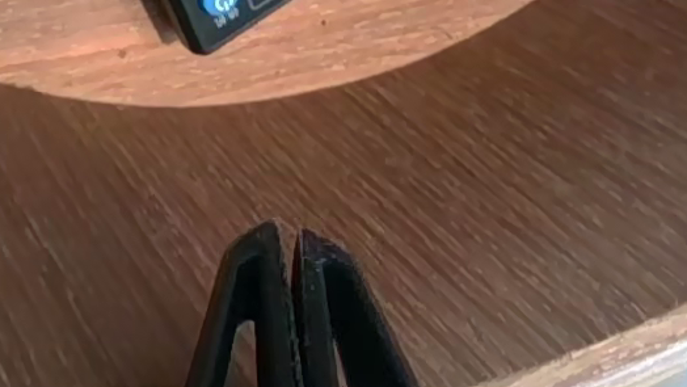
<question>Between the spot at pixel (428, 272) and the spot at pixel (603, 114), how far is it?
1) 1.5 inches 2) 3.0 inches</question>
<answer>2</answer>
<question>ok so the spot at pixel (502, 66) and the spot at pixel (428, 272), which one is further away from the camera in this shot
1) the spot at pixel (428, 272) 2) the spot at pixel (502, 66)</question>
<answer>2</answer>
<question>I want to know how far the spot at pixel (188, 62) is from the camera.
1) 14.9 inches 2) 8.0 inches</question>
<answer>2</answer>
